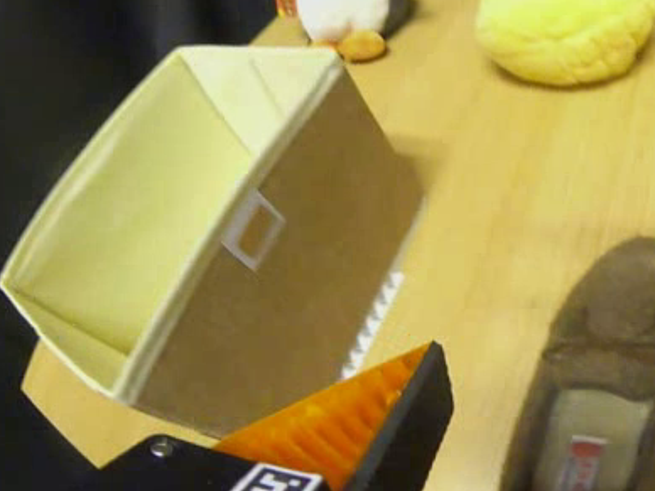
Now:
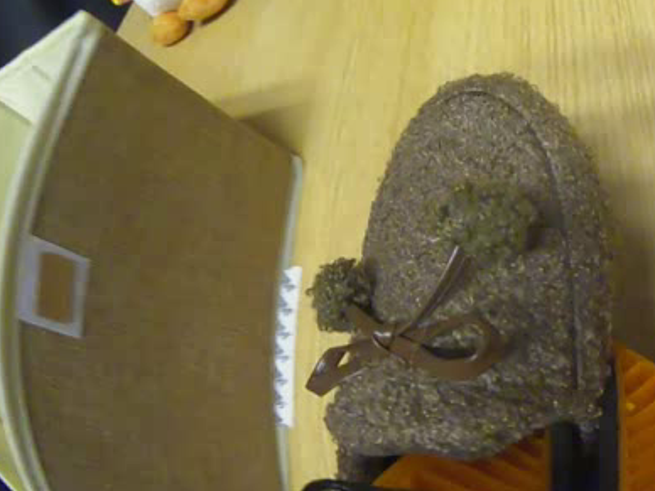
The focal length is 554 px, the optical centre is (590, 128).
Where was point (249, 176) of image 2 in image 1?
[395, 199]
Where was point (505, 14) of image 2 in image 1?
[606, 145]
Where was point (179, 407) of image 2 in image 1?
[285, 341]
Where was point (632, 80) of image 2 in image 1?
out of view
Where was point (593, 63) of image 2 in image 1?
out of view
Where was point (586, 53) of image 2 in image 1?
out of view
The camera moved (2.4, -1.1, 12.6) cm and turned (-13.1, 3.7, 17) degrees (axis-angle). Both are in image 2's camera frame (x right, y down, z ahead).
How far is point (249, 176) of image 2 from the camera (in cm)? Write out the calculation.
Match in image 1: (395, 199)
Lens distortion: too large to triangulate
Depth by eye ≈ 25.5 cm
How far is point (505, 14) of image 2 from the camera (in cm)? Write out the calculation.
Match in image 1: (606, 145)
Lens distortion: too large to triangulate
Depth by eye ≈ 33.1 cm
